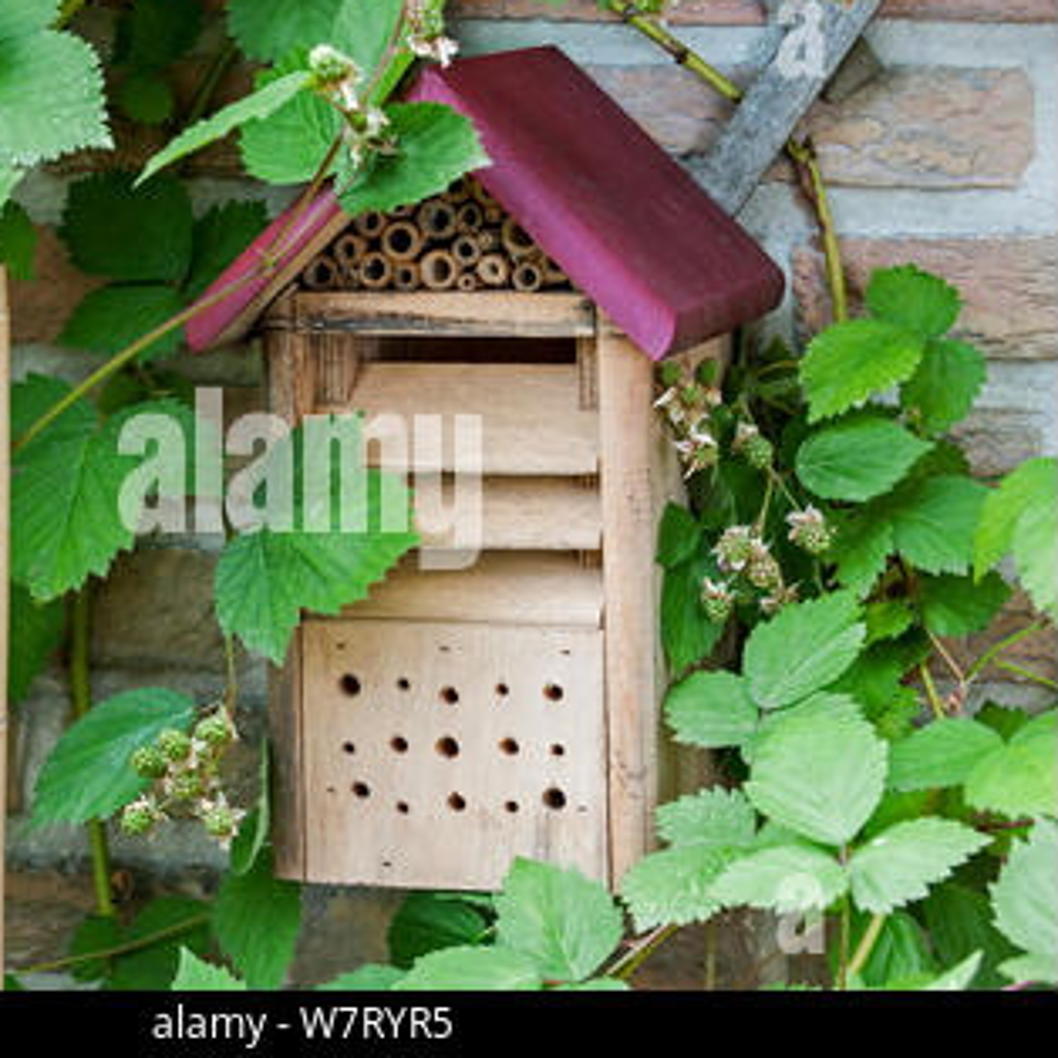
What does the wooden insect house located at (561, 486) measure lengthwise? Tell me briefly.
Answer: Maybe 11.1 inches.
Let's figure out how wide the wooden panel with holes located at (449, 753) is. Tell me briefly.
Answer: It's about 4.0 inches across.
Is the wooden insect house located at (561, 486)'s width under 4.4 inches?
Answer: no
